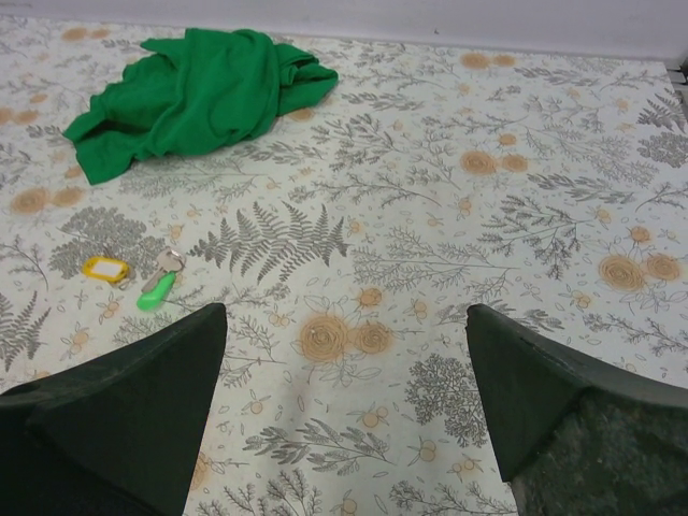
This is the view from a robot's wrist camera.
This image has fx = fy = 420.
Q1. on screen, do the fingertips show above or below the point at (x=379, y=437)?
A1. above

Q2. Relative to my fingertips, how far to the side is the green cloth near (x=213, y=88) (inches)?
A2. left: 5.7 inches

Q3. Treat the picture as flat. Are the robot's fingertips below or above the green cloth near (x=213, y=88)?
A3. below

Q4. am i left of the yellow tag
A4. no

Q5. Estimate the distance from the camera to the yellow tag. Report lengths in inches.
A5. 15.6 inches

